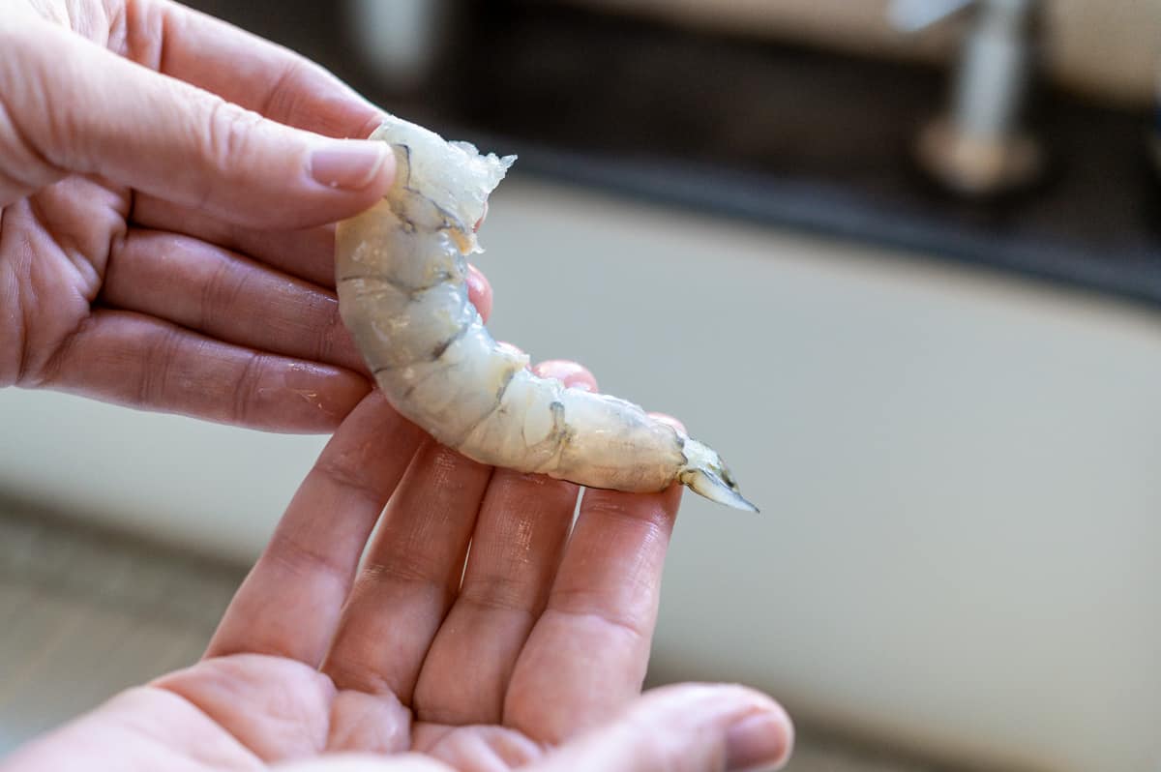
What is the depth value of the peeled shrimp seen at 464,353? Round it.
13 in

